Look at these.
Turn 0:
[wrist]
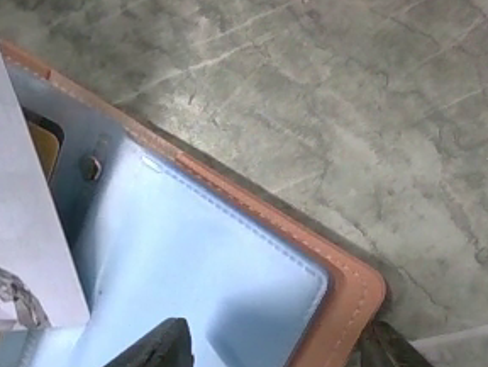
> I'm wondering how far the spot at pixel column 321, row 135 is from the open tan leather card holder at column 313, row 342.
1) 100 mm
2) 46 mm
2
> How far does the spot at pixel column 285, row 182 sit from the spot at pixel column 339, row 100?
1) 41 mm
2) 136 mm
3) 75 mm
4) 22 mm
4
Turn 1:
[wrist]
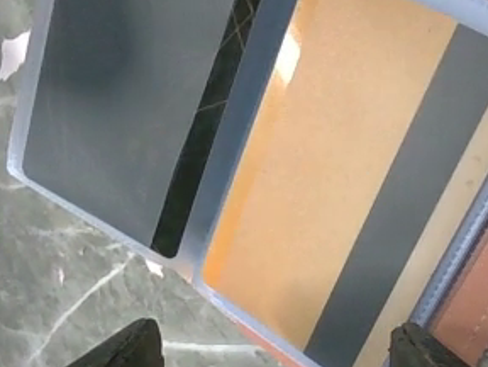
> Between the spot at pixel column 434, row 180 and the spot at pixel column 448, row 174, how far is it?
3 mm
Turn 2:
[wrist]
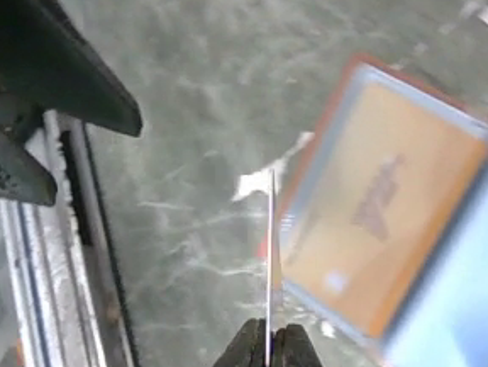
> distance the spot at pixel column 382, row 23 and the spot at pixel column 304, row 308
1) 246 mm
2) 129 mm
2
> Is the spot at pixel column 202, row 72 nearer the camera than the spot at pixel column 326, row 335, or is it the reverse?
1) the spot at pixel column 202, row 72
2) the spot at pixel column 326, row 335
2
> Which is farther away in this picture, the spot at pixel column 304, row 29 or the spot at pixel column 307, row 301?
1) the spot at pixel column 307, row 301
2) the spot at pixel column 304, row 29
2
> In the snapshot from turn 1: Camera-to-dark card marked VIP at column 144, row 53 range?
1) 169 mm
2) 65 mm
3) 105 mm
1
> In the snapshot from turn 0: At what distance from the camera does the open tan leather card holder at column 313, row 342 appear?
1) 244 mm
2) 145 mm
2
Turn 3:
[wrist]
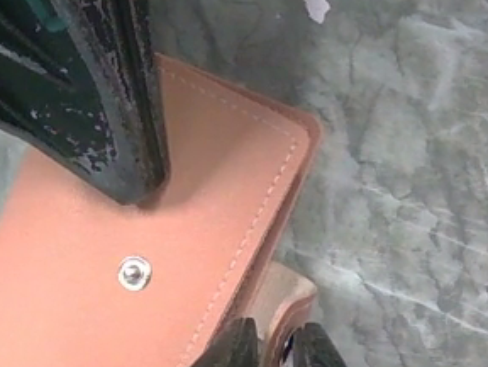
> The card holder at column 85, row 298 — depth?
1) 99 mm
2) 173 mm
2
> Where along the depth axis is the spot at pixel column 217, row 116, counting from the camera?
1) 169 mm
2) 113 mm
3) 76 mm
1
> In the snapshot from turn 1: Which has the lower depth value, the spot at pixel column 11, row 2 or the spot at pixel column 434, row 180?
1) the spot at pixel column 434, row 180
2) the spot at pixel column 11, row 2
1
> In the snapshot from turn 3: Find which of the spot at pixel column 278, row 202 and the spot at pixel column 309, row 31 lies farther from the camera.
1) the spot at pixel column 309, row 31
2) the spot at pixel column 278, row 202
1
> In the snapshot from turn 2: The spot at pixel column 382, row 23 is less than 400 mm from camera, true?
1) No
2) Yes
2
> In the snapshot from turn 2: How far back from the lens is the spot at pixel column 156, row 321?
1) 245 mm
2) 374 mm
2
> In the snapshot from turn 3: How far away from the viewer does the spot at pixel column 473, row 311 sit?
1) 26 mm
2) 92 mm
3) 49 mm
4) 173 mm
4
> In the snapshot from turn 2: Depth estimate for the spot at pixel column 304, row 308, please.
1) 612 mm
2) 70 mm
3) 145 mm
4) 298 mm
4
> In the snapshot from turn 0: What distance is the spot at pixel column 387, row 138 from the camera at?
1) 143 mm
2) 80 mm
1
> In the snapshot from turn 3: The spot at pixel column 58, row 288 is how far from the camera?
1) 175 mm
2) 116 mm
1
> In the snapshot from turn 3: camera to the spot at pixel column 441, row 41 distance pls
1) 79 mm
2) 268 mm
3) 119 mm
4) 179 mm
4
